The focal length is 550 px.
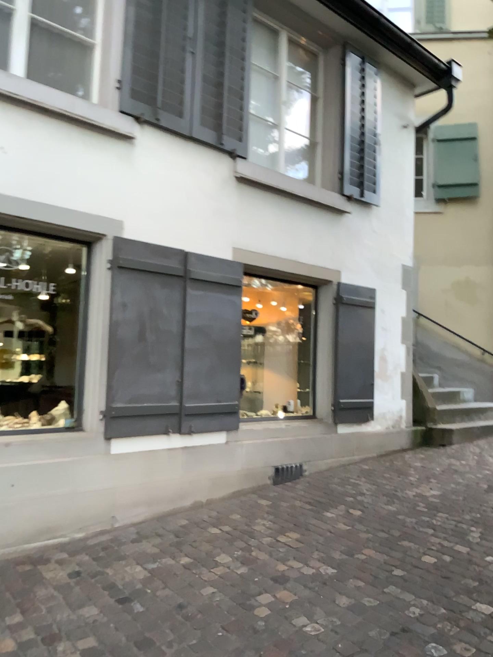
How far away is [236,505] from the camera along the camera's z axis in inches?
169

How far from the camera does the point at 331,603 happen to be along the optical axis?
2.86 metres

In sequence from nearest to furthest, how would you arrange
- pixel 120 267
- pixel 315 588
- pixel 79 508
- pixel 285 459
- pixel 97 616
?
pixel 97 616, pixel 315 588, pixel 79 508, pixel 120 267, pixel 285 459

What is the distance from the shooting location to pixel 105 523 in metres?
3.85

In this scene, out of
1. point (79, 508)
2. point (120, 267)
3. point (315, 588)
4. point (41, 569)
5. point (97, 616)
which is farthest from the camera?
point (120, 267)

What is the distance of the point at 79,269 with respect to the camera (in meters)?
4.10

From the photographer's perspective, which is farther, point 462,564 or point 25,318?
point 25,318

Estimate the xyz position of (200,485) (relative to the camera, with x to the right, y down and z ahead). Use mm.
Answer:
(-364, 1317, 4426)

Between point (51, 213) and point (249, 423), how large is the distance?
248 cm

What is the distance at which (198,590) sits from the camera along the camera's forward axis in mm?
2977

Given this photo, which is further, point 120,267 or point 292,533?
point 120,267

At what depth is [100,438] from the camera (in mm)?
3857

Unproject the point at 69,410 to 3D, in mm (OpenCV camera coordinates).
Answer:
(-1270, 644, 3967)

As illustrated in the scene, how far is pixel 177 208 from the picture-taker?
14.4 feet

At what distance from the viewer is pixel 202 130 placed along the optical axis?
4543 mm

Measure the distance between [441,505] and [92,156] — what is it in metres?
3.73

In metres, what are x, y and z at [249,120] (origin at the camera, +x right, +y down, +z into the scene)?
(0.03, -1.80, 4.94)

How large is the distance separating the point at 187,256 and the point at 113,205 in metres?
0.71

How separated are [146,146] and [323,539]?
312 centimetres

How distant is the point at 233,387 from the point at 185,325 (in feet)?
2.42

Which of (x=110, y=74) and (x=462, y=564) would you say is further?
(x=110, y=74)

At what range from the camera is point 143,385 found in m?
4.08

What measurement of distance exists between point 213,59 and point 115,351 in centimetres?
262
